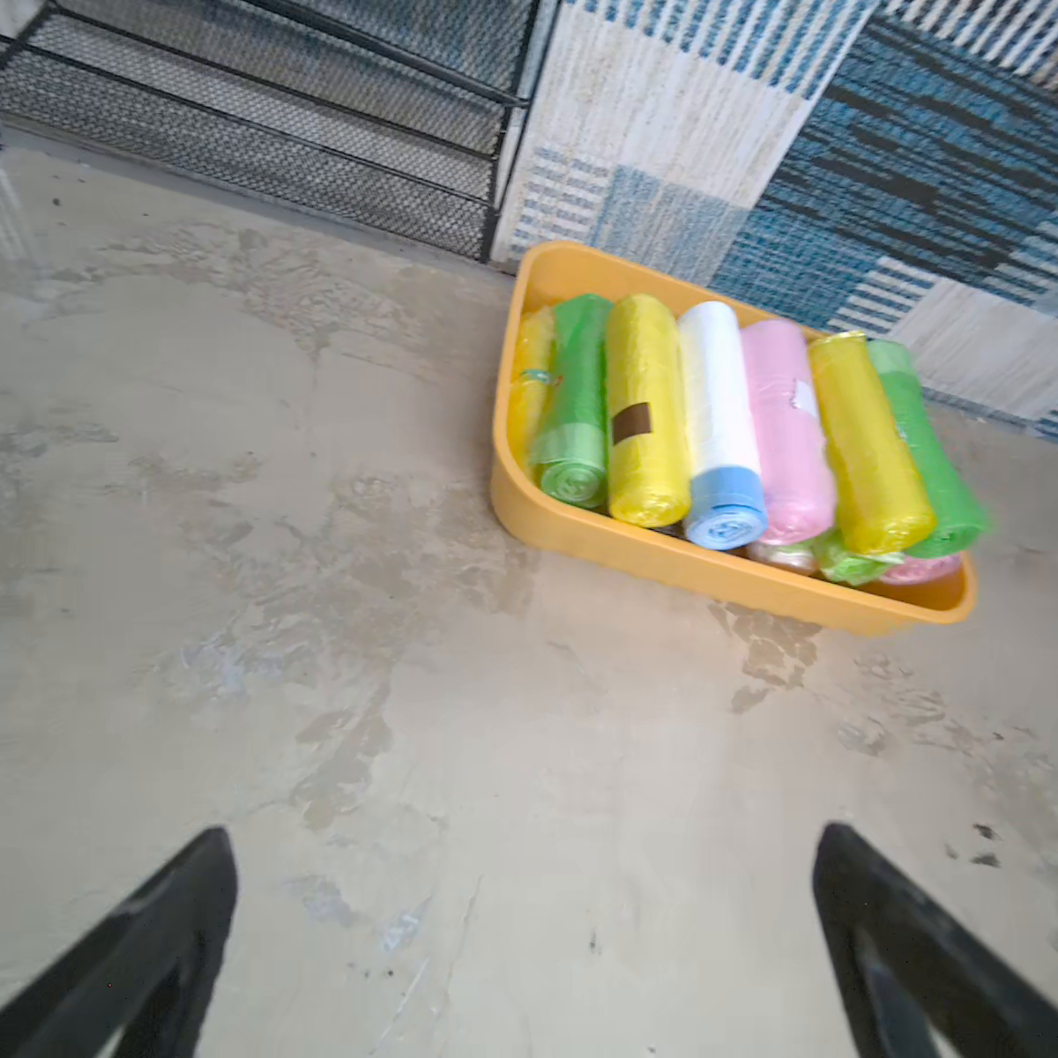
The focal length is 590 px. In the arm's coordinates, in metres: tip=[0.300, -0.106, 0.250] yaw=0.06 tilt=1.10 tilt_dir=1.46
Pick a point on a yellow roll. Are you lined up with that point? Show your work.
Yellow roll: pixel (644, 368)
Going straight down, the gripper lands at: (374, 915)
Error right in the picture ≈ 0.110 m
Error up in the picture ≈ 0.254 m
Picture right, in the arm's axes = (cos(yaw), sin(yaw)) = (cos(0.06), sin(0.06)) = (0.998, 0.060)
Picture up, in the arm's axes = (-sin(yaw), cos(yaw)) = (-0.060, 0.998)
Move = error right × picture right + error up × picture up = 0.110 × (0.998, 0.060) + 0.254 × (-0.060, 0.998) = (0.095, 0.260) m
Goal = tip + move = (0.300, -0.106) + (0.095, 0.260) = (0.395, 0.154) m
Distance to move = √(0.095² + 0.260²) = 0.277 m
Lined up (within 0.02 m)? 0.277 ≥ 0.02, so no
